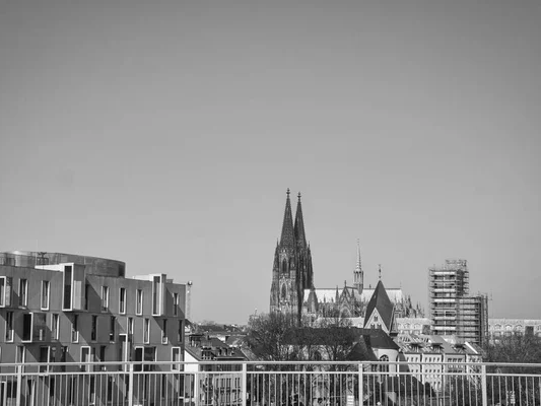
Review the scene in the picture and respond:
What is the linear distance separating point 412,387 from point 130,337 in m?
34.2

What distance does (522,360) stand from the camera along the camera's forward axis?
217 ft

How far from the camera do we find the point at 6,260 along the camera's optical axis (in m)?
47.1

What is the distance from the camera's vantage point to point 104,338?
45.2m

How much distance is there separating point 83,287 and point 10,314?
4.48m

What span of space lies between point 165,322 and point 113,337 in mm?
5159

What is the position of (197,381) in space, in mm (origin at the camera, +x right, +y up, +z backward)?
(-1395, -3400, -15541)

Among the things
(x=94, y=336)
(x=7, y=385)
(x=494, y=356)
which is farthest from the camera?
(x=494, y=356)

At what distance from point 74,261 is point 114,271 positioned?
327 centimetres

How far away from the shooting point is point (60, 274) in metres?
42.7

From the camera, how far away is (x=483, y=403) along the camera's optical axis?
14.2 m

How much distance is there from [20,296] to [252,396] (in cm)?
2727

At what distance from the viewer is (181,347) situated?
5166 cm

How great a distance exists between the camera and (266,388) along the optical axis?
82.9ft

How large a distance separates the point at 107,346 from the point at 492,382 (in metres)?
33.9

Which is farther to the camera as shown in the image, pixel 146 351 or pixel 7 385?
pixel 146 351

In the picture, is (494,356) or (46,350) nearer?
(46,350)

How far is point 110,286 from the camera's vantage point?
46000 mm

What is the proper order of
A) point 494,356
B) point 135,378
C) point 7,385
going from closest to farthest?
point 7,385 < point 135,378 < point 494,356

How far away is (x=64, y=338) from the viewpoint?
4261 centimetres

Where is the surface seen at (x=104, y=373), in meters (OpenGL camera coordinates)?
(-3.04, -3.11, -14.87)

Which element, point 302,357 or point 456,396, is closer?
point 456,396

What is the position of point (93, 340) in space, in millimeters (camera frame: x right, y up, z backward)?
(-9699, -7553, -44650)
